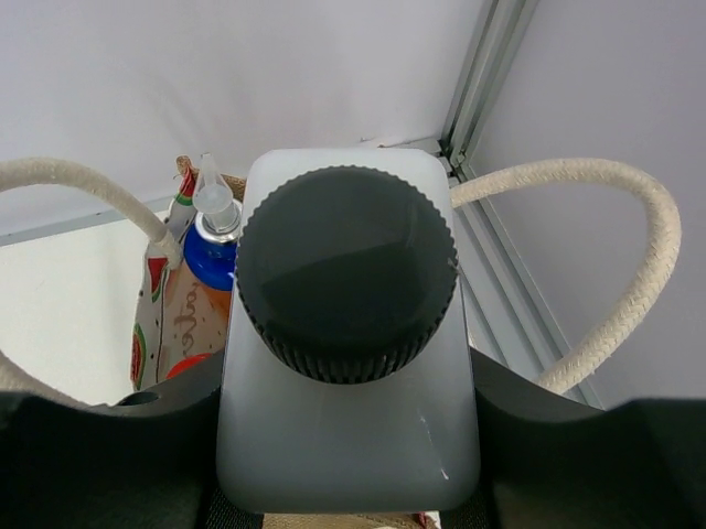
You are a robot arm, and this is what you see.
What's the camera's distance to the spot at pixel (287, 323) in cm?

About 6.7 centimetres.

What's the 3D distance the spot at pixel (484, 446) to the spot at pixel (648, 139) in cm?

About 29.5 centimetres.

Report the depth value at the spot at pixel (267, 84). Answer in cm.

About 36.3 centimetres.

quick check: the spot at pixel (482, 131) or the spot at pixel (648, 139) closer to cam?

The spot at pixel (648, 139).

Depth of the spot at pixel (175, 42) from the viewer in cm?

About 30.6 centimetres.

